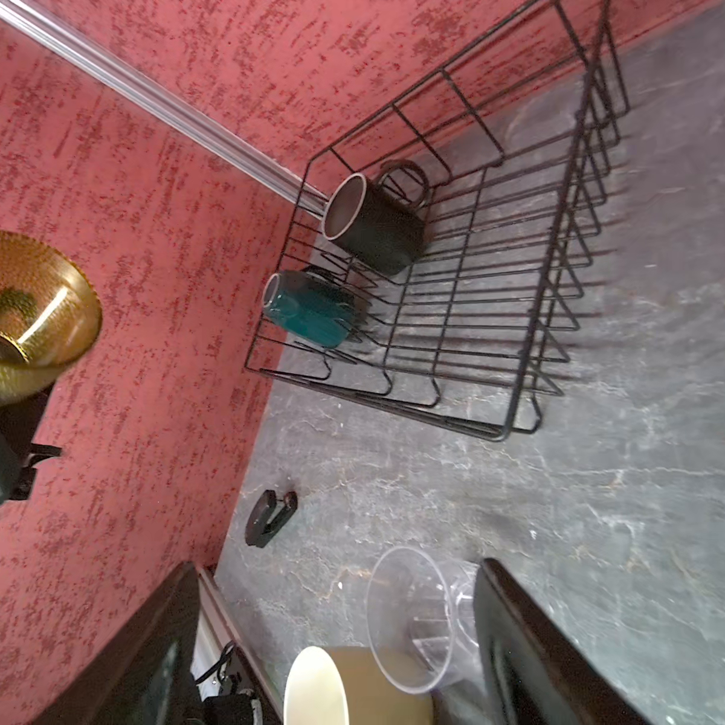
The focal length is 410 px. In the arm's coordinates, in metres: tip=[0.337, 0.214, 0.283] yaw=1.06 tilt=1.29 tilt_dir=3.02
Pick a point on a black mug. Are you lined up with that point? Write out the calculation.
Black mug: pixel (374, 225)
Spot straight below the gripper: (721, 639)
Offset right in the image ≈ -0.121 m
Offset up in the image ≈ 0.370 m
Image right, in the arm's axes = (cos(yaw), sin(yaw)) = (cos(1.06), sin(1.06)) = (0.489, 0.872)
Image up, in the arm's axes = (-sin(yaw), cos(yaw)) = (-0.872, 0.489)
Move = offset right · image right + offset up · image up = -0.121 · (0.489, 0.872) + 0.370 · (-0.872, 0.489) = (-0.382, 0.075) m
Goal = tip + move = (0.337, 0.214) + (-0.382, 0.075) = (-0.045, 0.289) m
Distance to move = √((-0.382)² + 0.075²) = 0.389 m
Lined up (within 0.02 m)? 0.389 ≥ 0.02, so no
